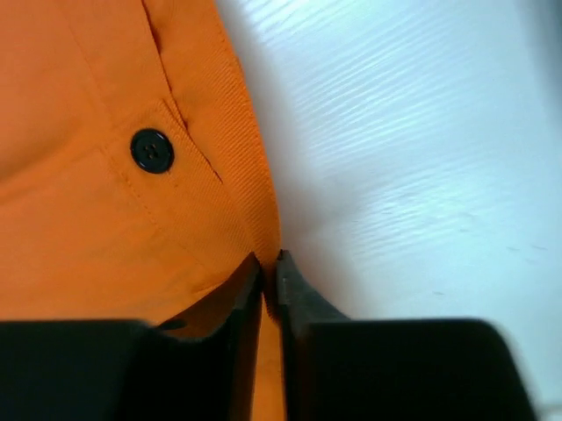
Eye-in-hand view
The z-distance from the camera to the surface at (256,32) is 154 millimeters.
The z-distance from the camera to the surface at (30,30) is 148 millimeters.
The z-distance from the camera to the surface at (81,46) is 148 millimeters.
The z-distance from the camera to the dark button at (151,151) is 161 millimeters.
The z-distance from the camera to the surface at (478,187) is 164 millimeters.
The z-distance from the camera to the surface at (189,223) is 170 millimeters.
